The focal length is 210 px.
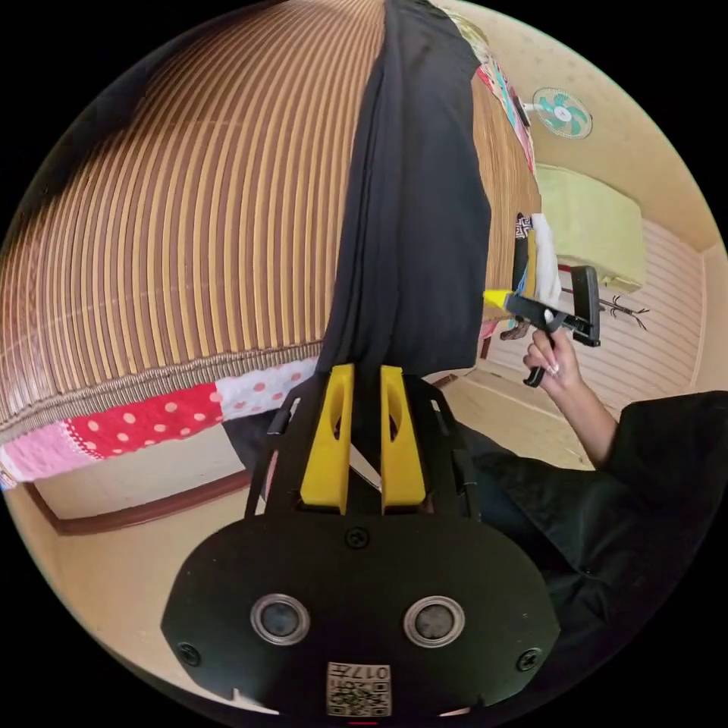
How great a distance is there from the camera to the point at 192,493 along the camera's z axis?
69.4 centimetres

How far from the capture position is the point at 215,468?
2.596 feet
